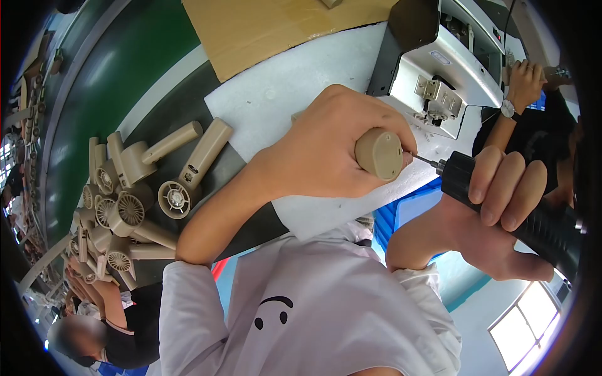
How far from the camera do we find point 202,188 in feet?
0.953

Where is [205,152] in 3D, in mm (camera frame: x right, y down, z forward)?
(-119, -42, 239)

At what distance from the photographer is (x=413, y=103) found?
175mm

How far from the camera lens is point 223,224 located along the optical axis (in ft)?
0.632

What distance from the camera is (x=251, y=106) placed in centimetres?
24.5

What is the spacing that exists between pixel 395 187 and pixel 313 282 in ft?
0.641

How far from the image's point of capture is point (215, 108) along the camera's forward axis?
0.800 ft

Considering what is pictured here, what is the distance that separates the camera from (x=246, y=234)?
1.093 ft

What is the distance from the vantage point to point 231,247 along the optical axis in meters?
0.339

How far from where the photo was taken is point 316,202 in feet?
0.976

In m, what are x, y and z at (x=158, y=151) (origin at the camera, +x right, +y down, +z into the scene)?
(-0.202, -0.047, 0.233)

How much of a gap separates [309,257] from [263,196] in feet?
0.679

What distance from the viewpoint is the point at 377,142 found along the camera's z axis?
105mm

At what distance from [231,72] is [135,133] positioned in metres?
0.218

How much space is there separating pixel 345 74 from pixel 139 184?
38.1 centimetres

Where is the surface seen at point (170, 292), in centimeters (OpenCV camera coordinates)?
(-15.9, 14.0, 18.1)

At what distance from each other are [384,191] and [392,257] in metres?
0.124
